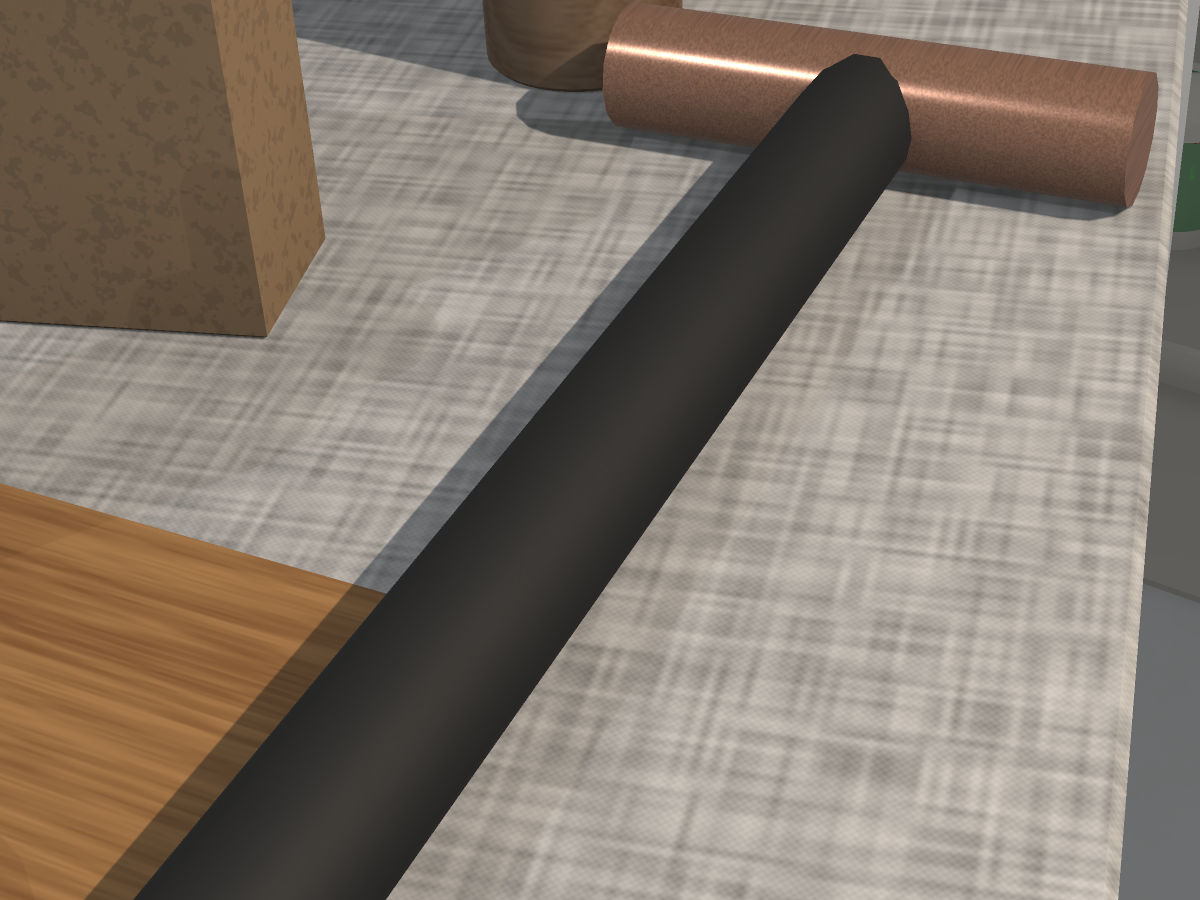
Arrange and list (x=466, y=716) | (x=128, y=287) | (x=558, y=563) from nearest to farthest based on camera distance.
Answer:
(x=466, y=716)
(x=558, y=563)
(x=128, y=287)

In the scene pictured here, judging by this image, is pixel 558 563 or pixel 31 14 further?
pixel 31 14

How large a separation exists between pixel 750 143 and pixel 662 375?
0.120 metres

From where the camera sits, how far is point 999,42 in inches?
19.06

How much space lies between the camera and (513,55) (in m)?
0.474

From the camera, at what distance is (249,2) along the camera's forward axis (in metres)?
0.373

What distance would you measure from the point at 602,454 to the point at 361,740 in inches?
2.72

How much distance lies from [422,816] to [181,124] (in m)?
0.153

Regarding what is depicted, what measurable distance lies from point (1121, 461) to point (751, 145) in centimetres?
12.5

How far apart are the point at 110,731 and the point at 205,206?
0.111m

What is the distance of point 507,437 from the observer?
364mm

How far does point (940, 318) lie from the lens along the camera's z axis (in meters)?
0.388

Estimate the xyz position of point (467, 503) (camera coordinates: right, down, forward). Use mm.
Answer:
(-19, 8, 310)

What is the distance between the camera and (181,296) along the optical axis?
0.392 m

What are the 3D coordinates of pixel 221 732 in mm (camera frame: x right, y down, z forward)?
(-55, 41, 306)

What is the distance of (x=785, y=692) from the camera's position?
1.008ft

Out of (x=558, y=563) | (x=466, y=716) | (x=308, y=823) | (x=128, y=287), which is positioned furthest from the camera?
(x=128, y=287)

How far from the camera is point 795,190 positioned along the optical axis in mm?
381

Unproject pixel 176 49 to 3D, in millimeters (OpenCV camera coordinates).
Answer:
(-73, -69, 362)

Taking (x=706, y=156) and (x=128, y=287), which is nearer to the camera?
(x=128, y=287)

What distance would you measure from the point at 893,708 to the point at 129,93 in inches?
6.78

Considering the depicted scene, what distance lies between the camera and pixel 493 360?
0.384m

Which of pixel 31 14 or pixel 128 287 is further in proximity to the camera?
pixel 128 287
